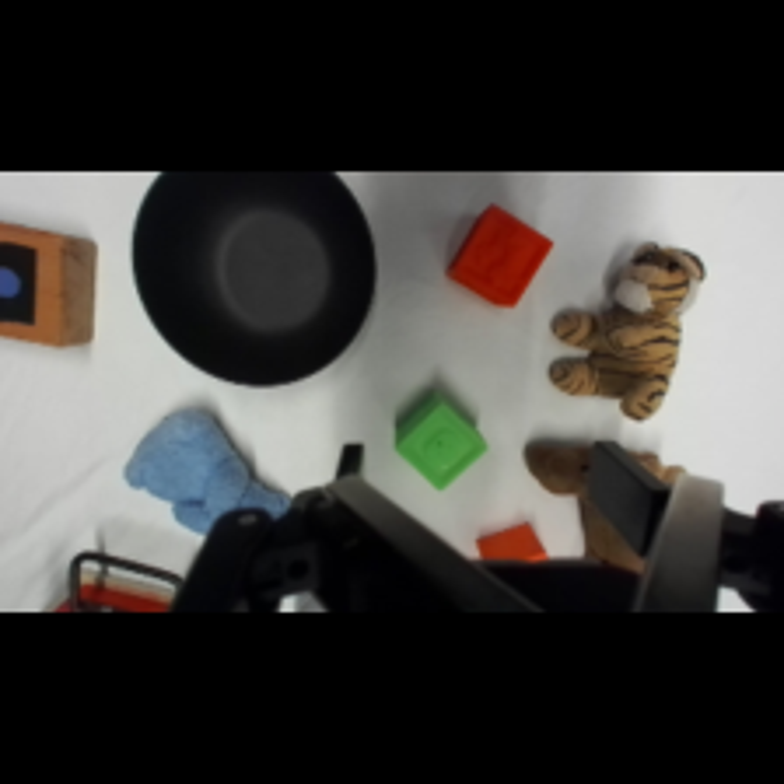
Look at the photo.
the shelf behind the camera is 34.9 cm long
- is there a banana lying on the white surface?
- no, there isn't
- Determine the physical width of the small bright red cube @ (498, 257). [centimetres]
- roughly 5.6 cm
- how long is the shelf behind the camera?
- 34.9 cm
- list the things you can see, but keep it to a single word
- toys
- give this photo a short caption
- toys and blocks under a robot gripper
